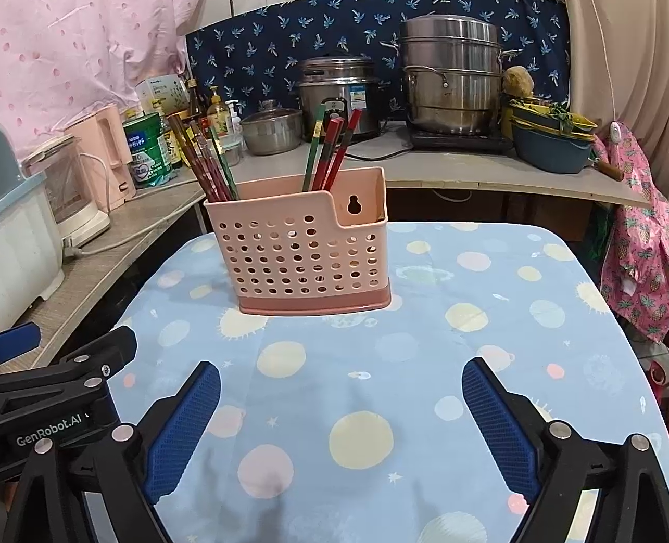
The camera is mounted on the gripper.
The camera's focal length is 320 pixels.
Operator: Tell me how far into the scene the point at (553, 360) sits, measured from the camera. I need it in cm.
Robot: 26.0 centimetres
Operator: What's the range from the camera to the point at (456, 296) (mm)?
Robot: 362 millimetres
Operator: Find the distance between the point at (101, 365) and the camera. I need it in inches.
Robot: 4.2 inches
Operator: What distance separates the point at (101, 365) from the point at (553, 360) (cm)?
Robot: 35.5 centimetres
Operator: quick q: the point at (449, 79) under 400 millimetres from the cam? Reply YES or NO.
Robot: NO
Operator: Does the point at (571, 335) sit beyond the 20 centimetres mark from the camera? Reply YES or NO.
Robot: YES
